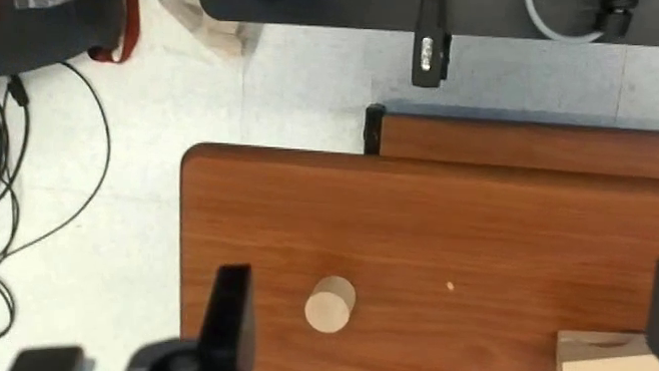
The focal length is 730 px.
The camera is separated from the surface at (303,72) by 1.3 m.
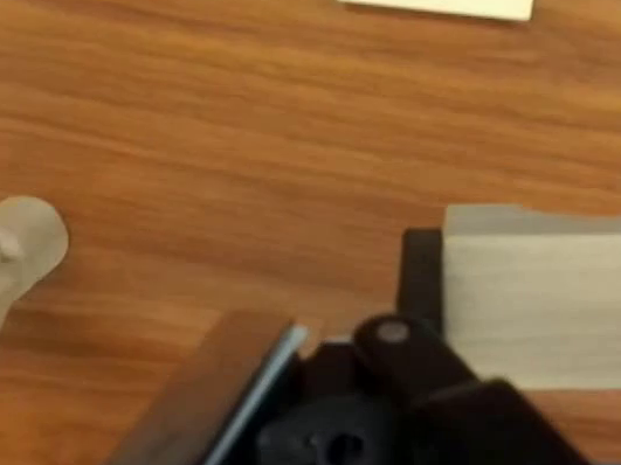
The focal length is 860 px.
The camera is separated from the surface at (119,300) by 0.3 m.
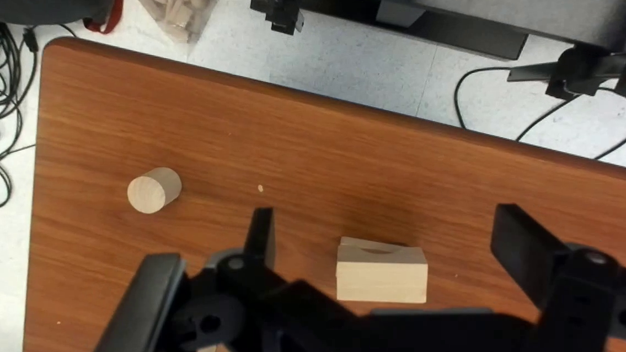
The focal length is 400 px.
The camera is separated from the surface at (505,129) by 1.1 m.
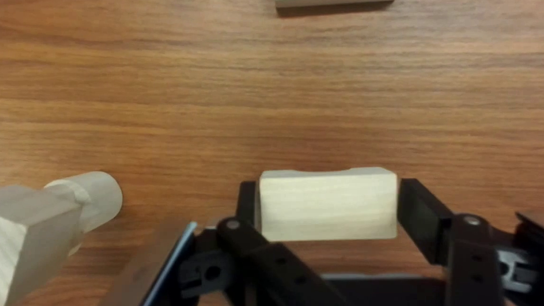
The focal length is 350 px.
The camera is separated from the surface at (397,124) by 0.2 m.
